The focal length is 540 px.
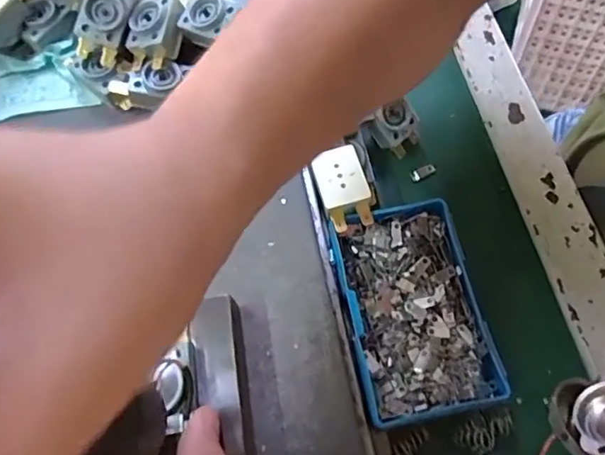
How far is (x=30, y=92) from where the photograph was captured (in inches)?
14.37

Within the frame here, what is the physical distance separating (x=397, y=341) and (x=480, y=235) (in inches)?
3.36

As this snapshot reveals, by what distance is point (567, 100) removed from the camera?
1114mm

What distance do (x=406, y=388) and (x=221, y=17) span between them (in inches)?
9.19

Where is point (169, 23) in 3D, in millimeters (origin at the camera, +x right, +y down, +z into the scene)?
(-80, -124, 326)

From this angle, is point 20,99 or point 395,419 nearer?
point 395,419

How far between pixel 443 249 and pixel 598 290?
3.64 inches

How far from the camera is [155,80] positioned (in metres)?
0.330

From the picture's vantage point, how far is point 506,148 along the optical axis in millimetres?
354

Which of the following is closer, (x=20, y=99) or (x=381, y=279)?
(x=381, y=279)

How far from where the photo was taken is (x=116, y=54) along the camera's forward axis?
33.9 cm

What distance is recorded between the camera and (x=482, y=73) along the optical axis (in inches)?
14.75

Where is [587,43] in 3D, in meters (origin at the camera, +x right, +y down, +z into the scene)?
(0.531, -0.341, 0.967)

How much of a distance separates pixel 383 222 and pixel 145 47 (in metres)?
0.178

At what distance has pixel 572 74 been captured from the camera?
104.5 cm

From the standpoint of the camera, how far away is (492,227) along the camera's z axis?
332mm

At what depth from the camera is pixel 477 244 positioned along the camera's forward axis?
0.326 metres

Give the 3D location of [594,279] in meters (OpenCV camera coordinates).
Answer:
(0.171, 0.030, 0.312)

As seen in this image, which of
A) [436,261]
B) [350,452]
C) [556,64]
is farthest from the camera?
[556,64]

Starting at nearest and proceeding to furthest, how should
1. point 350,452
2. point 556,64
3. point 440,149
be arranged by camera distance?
1. point 350,452
2. point 440,149
3. point 556,64

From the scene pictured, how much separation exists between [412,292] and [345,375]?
63mm

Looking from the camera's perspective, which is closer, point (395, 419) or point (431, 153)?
point (395, 419)

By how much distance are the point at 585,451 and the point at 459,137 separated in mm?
220
